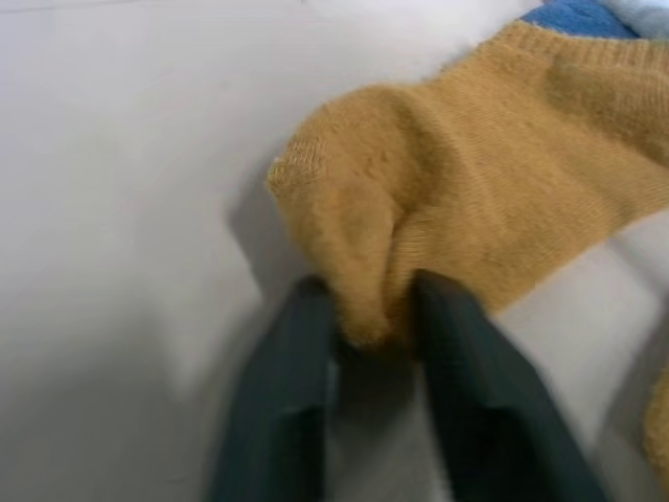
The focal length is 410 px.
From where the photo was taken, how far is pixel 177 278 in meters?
0.098

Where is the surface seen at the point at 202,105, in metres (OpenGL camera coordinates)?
(-0.044, 0.049, -0.134)

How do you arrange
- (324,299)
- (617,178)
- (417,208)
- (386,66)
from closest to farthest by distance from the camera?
(324,299) → (417,208) → (617,178) → (386,66)

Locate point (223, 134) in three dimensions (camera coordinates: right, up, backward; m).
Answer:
(-0.035, 0.037, -0.125)

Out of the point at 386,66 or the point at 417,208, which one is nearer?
the point at 417,208

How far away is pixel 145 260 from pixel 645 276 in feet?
0.437

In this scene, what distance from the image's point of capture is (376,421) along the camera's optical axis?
8.3 cm

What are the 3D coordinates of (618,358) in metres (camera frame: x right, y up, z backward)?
(0.068, -0.025, -0.098)

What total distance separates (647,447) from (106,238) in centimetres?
13.5

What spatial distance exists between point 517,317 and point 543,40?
0.117 meters

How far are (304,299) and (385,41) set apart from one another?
13.2cm

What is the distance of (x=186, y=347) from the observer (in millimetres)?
90

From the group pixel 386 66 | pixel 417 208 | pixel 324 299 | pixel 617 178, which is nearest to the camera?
pixel 324 299

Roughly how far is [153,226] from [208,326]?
0.033 meters

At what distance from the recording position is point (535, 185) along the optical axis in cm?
11.7

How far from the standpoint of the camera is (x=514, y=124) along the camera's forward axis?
13.4cm

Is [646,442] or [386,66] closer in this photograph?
[646,442]

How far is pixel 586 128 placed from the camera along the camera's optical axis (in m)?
0.134

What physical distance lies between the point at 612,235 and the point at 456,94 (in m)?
0.066

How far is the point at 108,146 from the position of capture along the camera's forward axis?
122 millimetres

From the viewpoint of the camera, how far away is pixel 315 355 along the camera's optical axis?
0.067m

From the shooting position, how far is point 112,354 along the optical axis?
0.088 metres
